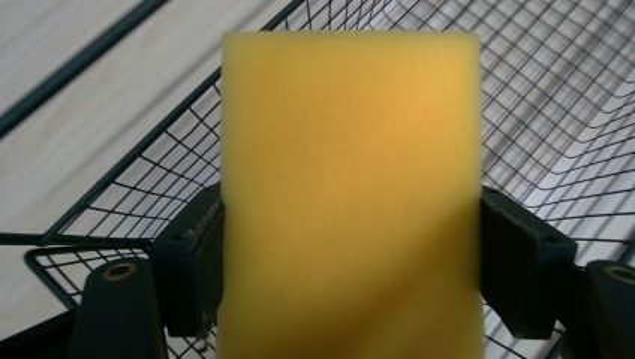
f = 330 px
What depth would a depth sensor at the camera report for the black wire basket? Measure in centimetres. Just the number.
20.1
